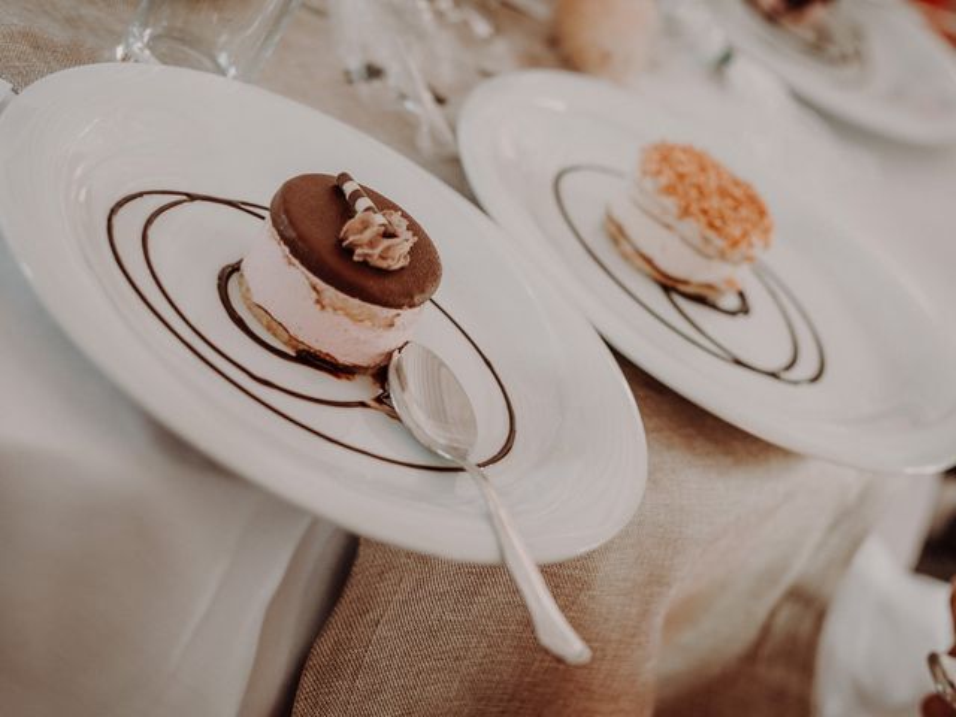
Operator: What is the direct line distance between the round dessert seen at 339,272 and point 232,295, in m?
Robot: 0.046 meters.
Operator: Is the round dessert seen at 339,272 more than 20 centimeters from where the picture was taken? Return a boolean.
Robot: True
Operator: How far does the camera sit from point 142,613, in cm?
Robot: 44.0 centimeters.
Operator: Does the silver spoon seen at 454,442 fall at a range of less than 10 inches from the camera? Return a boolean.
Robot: False
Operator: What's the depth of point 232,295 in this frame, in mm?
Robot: 488 millimeters.
